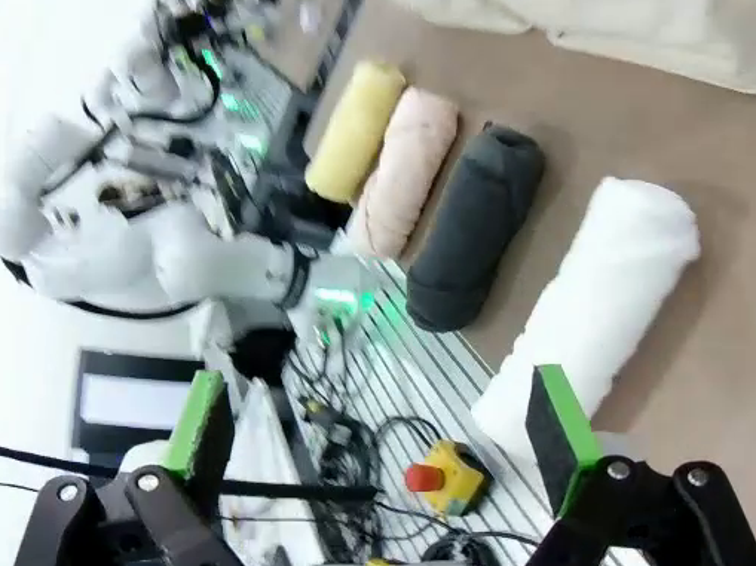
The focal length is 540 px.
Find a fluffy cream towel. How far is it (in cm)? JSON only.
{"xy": [424, 127], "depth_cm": 61.1}
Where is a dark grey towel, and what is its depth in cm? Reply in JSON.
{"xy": [499, 170], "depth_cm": 46.8}
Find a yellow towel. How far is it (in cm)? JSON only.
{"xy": [340, 164], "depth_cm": 80.0}
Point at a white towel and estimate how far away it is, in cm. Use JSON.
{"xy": [631, 251], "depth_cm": 31.8}
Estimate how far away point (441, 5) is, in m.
0.62
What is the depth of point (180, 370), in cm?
126.4
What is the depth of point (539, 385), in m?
0.13
